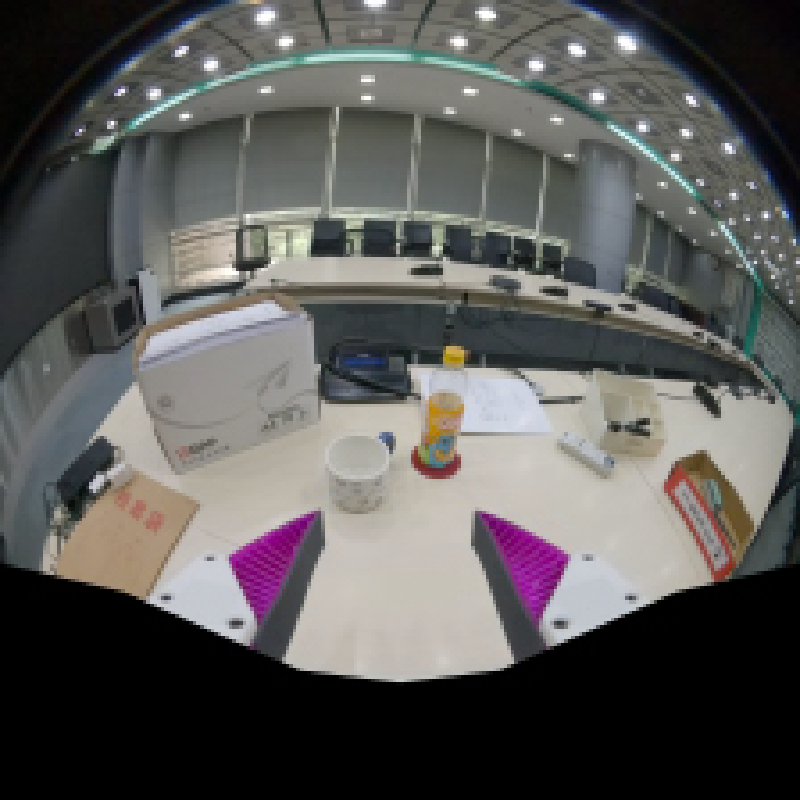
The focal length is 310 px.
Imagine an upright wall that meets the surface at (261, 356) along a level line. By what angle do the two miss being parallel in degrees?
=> 1
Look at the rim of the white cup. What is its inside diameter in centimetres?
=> 9
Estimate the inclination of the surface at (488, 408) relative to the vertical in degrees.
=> 88
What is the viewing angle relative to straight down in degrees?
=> 56
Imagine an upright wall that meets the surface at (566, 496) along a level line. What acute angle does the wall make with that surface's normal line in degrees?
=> 0
